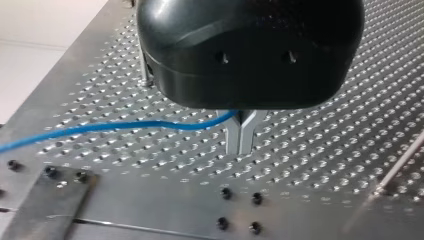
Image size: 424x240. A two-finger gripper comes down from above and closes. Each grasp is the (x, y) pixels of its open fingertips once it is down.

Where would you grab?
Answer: [[120, 138], [122, 119]]

